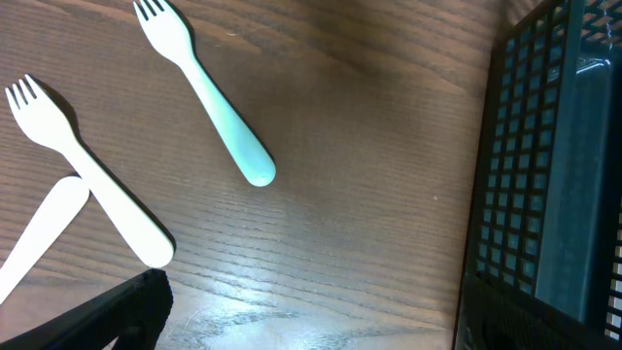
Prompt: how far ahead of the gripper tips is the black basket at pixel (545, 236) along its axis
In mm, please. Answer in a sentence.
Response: The approach-axis offset between the TCP and the black basket at pixel (545, 236) is 60 mm.

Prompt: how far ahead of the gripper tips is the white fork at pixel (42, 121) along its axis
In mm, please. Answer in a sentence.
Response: The approach-axis offset between the TCP and the white fork at pixel (42, 121) is 133 mm.

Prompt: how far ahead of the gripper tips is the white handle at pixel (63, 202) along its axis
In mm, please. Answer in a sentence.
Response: The approach-axis offset between the TCP and the white handle at pixel (63, 202) is 112 mm.

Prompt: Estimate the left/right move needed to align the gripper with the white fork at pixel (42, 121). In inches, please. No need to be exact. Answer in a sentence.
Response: Measured sideways from the fingers, the position of the white fork at pixel (42, 121) is 7 in left.

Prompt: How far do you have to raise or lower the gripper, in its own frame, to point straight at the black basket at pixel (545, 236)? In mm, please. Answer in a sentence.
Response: The gripper's vertical error to the black basket at pixel (545, 236), expressed in its own frame, is 27 mm down.

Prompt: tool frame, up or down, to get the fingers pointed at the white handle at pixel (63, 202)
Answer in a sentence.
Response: For pointing at the white handle at pixel (63, 202), the required vertical shift in the gripper's own frame is down.

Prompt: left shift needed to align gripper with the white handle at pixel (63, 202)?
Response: yes

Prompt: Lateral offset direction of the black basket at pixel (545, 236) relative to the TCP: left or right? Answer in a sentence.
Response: From the hand's current position, the black basket at pixel (545, 236) is to the right.

